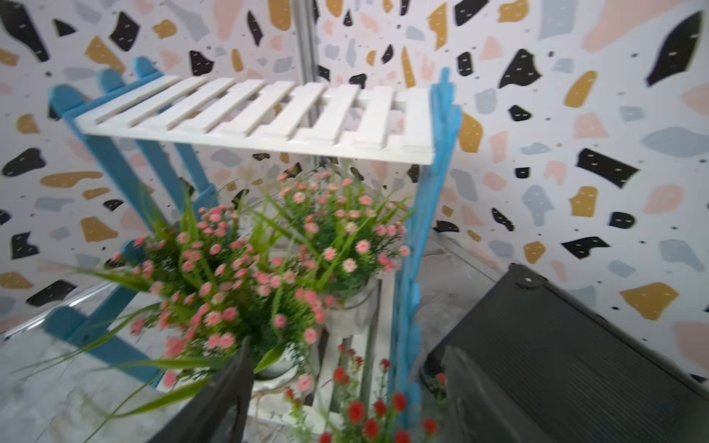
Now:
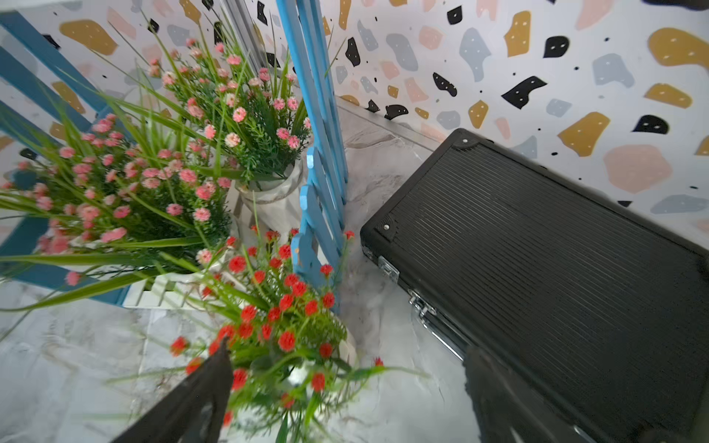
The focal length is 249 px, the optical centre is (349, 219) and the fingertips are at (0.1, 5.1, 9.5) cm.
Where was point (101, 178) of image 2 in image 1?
[211, 270]
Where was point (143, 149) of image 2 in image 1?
[253, 249]
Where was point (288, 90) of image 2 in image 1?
[388, 219]
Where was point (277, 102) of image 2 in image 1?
[379, 229]
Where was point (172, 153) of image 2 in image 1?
[282, 260]
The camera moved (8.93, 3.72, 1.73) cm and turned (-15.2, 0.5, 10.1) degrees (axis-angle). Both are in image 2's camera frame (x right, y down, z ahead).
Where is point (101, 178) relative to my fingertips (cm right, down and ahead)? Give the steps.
In image 1: (211, 270)
Lens distortion: small
With the camera's turn undone = (211, 270) rotated by (15.2, -0.5, -10.1) degrees = (218, 227)
Shift in x = 218 − 101 = 117 px
Pixels from centre = 218 − 349 = -131 px
Depth = (focal length × move right − pixels from centre × move ahead) ÷ shift = (249 × 8.93 − (-131) × 1.73) ÷ 117 = (2223.57 − (-226.63)) ÷ 117 = 2450.2 ÷ 117 = 20.9 cm
Right of the camera ≈ -20.9 cm
Down from the camera ≈ -3.3 cm
From the fingertips = (right, down, depth) − fingertips = (-20.9, -3.3, 20.9) − (0.1, 5.1, 9.5) = (-21.0, -8.4, 11.4) cm
Is that point where the fingertips would close? no
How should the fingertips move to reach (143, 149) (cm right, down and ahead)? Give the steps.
In image 1: (253, 249)
Lens distortion: small
With the camera's turn undone = (253, 249) rotated by (15.2, -0.5, -10.1) degrees = (252, 200)
Shift in x = 252 − 143 = 109 px
Pixels from centre = 252 − 349 = -97 px
Depth = (focal length × move right − pixels from centre × move ahead) ÷ shift = (249 × 8.93 − (-97) × 1.73) ÷ 109 = (2223.57 − (-167.81)) ÷ 109 = 2391.38 ÷ 109 = 21.9 cm
Right of the camera ≈ -18.1 cm
Down from the camera ≈ -5.8 cm
From the fingertips = (right, down, depth) − fingertips = (-18.1, -5.8, 21.9) − (0.1, 5.1, 9.5) = (-18.2, -10.9, 12.4) cm
Is that point where the fingertips would close? no
